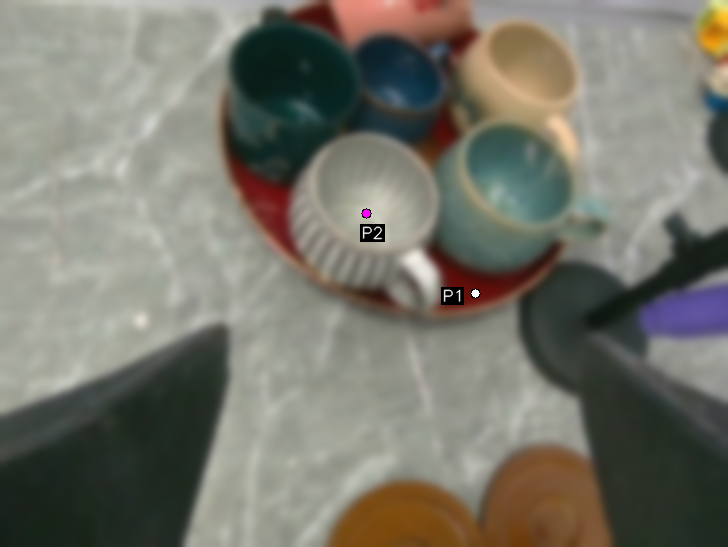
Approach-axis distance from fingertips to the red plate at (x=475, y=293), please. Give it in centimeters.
The red plate at (x=475, y=293) lies ahead of the gripper tips, along the gripper axis, by 21 centimeters.
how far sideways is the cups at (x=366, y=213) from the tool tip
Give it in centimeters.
Centering the tool tip on the cups at (x=366, y=213) calls for a sideways translation of 4 centimeters left.
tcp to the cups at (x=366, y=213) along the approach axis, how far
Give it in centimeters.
Depth-wise, along the approach, the cups at (x=366, y=213) lies in front of the fingers by 24 centimeters.
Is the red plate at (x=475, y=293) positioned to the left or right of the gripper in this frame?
Relative to the gripper, the red plate at (x=475, y=293) is on the right.
